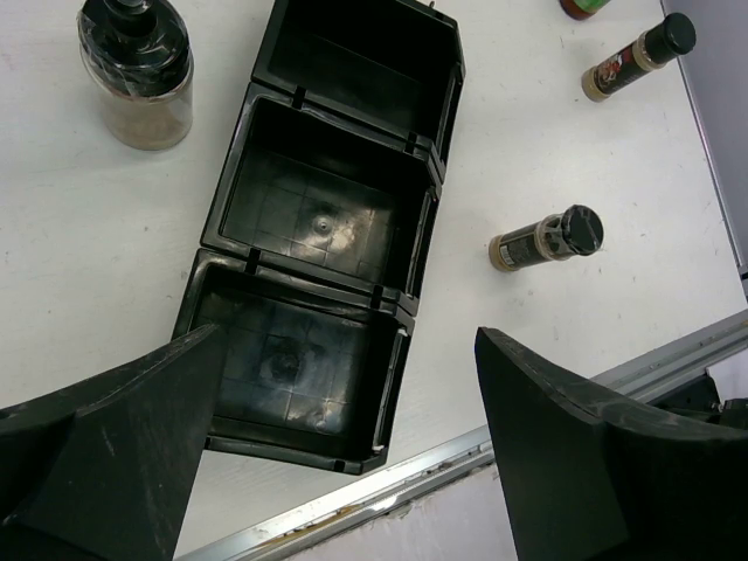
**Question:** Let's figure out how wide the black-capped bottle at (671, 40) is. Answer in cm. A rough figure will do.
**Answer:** Somewhere near 3 centimetres.

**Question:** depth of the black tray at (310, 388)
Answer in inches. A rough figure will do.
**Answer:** It's about 15 inches away.

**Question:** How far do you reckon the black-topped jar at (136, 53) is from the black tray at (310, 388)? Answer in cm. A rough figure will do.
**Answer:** Straight line: 26 centimetres.

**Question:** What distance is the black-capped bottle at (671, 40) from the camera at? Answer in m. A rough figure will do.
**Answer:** It's roughly 0.43 metres from the lens.

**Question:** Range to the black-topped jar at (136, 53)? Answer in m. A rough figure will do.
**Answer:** That's 0.26 metres.

